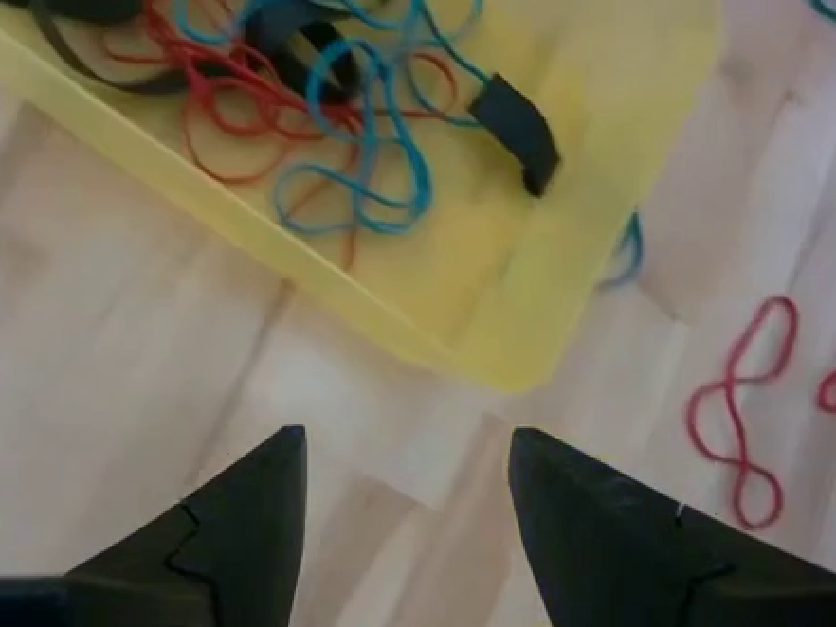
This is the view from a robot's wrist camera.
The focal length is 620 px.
Looking at this frame, how far are the fingertips from the yellow bin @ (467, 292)?
A) 17.2 cm
B) 31.7 cm
A
